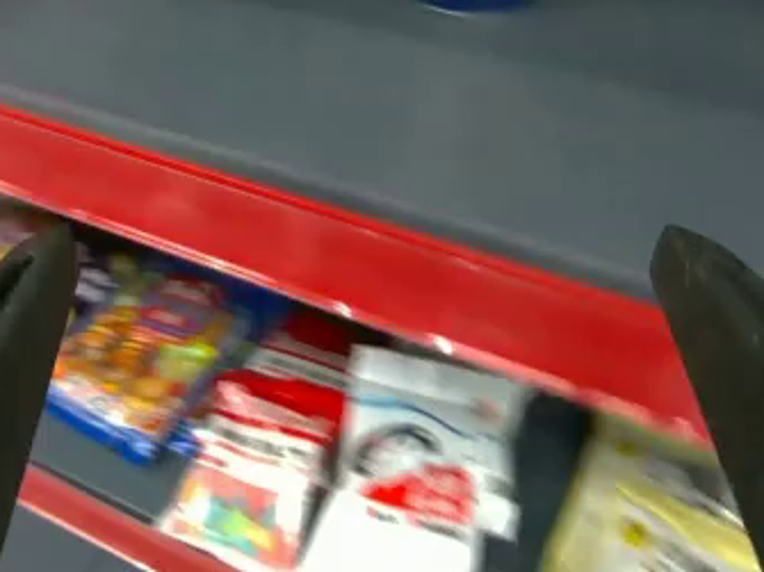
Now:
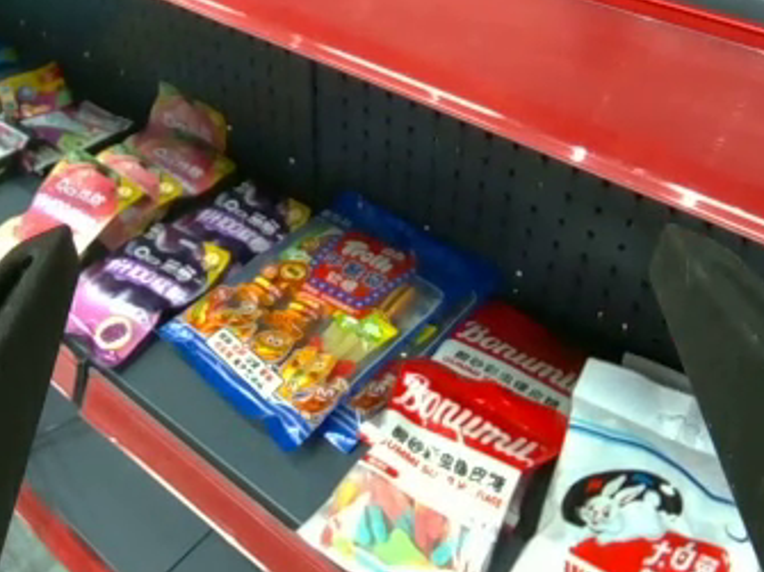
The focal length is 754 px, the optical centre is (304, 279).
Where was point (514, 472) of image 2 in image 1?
[315, 446]
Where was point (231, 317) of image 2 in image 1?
[78, 364]
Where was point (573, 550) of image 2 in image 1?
[363, 494]
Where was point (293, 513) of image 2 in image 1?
[147, 512]
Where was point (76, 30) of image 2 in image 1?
out of view
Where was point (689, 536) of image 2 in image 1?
[442, 465]
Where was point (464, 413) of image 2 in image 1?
[274, 407]
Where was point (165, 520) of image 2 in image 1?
[57, 552]
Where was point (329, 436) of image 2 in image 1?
[171, 445]
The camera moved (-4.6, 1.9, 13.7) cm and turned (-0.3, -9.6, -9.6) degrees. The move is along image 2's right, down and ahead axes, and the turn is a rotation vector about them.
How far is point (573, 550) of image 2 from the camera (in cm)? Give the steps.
Same point in image 1: (363, 494)
Lens distortion: small
Without the rotation = (363, 494) rotated by (0.3, 9.6, 9.6) degrees = (454, 512)
Disparity in x = 454 - 573 = -119 px
Pixels from centre = 454 - 304 = 150 px
Depth = (focal length × move right - pixels from centre × move ahead) / disparity = (754 × (-4.6) - 150 × 13.7) / (-119) = (-3468.4 - 2055) / (-119) = -5523.4 / (-119) = 46.4 cm
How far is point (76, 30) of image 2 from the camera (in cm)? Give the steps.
Same point in image 1: out of view, so can't triangulate
Depth ≈ 93.2 cm
